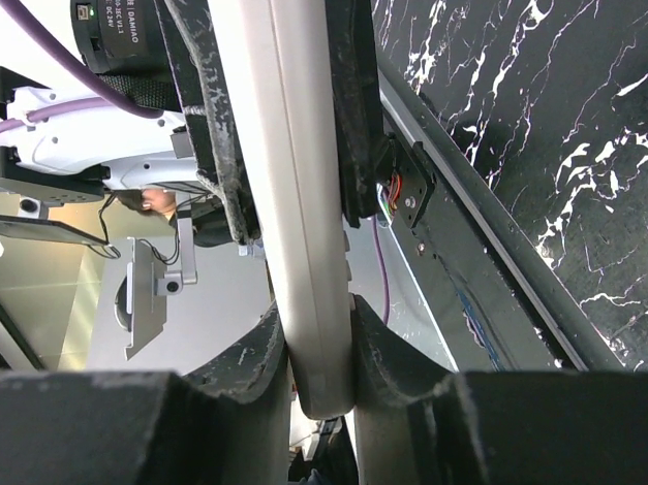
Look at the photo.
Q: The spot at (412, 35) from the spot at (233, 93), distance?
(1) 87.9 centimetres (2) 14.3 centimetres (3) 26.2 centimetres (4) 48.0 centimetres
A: 4
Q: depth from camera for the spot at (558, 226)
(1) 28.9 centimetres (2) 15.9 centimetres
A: 1
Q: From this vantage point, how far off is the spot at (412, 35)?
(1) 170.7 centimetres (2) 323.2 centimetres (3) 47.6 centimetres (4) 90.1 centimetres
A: 3
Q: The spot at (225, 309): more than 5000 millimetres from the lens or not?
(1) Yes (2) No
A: 2
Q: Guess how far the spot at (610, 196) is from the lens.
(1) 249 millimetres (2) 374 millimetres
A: 1
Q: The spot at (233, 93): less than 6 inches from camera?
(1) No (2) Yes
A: 2
